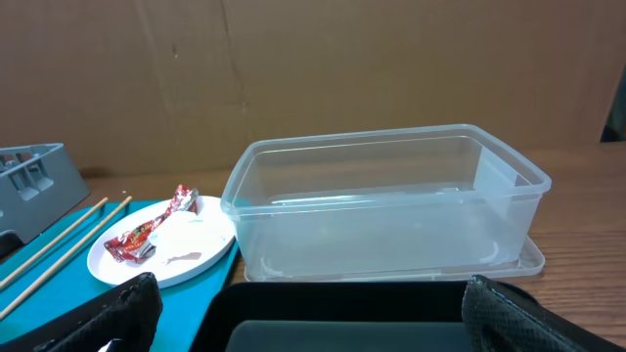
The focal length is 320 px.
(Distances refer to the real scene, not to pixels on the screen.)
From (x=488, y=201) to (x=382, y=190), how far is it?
20.5cm

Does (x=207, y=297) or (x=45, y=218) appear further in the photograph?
(x=45, y=218)

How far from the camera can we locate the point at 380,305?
0.282 meters

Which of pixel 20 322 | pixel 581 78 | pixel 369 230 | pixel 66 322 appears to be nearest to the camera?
pixel 66 322

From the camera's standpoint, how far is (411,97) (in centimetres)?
57.0

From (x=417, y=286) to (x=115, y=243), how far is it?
1.193 ft

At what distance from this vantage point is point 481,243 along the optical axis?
0.309 metres

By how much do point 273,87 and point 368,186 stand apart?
25.1cm

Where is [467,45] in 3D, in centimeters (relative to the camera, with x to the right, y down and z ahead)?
(26.3, -21.6, 52.7)

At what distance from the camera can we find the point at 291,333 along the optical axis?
28.6 cm

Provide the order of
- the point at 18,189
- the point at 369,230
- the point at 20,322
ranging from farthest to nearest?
1. the point at 18,189
2. the point at 20,322
3. the point at 369,230

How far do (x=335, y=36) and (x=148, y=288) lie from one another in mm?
524

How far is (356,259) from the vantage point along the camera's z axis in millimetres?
320

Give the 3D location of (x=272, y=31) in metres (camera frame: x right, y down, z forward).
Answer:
(-0.064, -0.241, 0.533)

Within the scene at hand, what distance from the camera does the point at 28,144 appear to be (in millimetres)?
653

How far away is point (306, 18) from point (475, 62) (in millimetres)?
297

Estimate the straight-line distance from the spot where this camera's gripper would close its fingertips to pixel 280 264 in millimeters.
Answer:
242

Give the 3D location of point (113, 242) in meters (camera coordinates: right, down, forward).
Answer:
(-0.252, 0.087, 0.404)

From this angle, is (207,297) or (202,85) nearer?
(207,297)

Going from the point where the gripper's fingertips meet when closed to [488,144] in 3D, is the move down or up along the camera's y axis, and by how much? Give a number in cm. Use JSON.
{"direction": "up", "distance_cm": 7.2}

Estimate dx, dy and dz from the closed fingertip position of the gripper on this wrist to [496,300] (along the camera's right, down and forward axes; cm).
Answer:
(4.7, -0.3, -1.6)

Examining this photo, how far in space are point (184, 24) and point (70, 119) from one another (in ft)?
1.023

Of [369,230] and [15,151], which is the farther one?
[15,151]

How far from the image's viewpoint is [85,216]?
48.6 centimetres

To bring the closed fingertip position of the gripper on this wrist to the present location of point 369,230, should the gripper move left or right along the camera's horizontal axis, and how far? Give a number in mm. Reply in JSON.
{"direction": "right", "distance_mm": 56}

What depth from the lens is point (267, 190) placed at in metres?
0.472

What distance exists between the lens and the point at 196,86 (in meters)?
0.581
